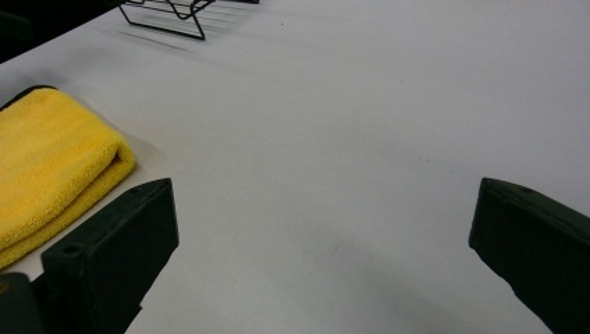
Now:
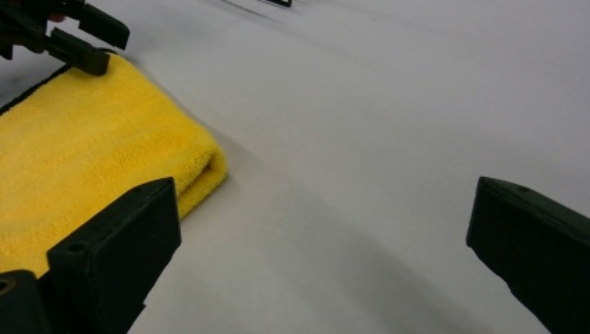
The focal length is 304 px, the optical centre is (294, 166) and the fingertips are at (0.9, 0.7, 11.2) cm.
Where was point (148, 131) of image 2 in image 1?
[74, 140]
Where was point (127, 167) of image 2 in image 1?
[55, 168]
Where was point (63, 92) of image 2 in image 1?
[9, 123]
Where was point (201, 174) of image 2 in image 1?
[110, 164]
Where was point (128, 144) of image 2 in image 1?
[58, 151]
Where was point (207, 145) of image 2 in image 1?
[113, 140]
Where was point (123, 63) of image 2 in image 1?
[60, 95]
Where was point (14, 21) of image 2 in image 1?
out of view
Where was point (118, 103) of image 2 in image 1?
[54, 125]
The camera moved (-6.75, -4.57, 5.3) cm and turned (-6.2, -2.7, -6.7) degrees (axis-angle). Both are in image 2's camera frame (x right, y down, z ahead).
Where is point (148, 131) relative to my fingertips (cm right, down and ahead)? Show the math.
Match in image 1: (74, 140)
Lens distortion: small
With the camera's turn undone = (74, 140) rotated by (6.2, 2.7, 6.7) degrees = (97, 83)
Disparity in x = 97 - 148 = -51 px
Pixels from centre = 97 - 294 = -197 px
Depth = (focal length * move right - pixels from centre * move ahead) / disparity = (304 * (-6.75) - (-197) * 5.3) / (-51) = (-2052 - (-1044.1)) / (-51) = -1007.9 / (-51) = 19.8 cm
Right of the camera = (x - centre x) * depth / focal length = (148 - 294) * 19.8 / 304 = -9.5 cm
Down from the camera = (y - centre y) * depth / focal length = (131 - 166) * 19.8 / 304 = -2.3 cm
From the fingertips = (right, down, depth) - fingertips = (-9.5, -2.3, 19.8) - (0.9, 0.7, 11.2) = (-10.4, -3.0, 8.6) cm
Would closing now pinch that exact spot? no
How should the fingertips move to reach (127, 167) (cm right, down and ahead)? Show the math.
Match in image 1: (55, 168)
Lens distortion: small
With the camera's turn undone = (55, 168) rotated by (6.2, 2.7, 6.7) degrees = (78, 109)
Disparity in y = 109 - 167 = -58 px
Pixels from centre = 109 - 166 = -57 px
Depth = (focal length * move down - pixels from centre * move ahead) / disparity = (304 * (-4.57) - (-57) * 5.3) / (-58) = (-1389.28 - (-302.1)) / (-58) = -1087.18 / (-58) = 18.7 cm
Right of the camera = (x - centre x) * depth / focal length = (127 - 294) * 18.7 / 304 = -10.3 cm
Down from the camera = (y - centre y) * depth / focal length = (167 - 166) * 18.7 / 304 = 0.1 cm
From the fingertips = (right, down, depth) - fingertips = (-10.3, 0.1, 18.7) - (0.9, 0.7, 11.2) = (-11.2, -0.6, 7.5) cm
Would closing now pinch that exact spot? no
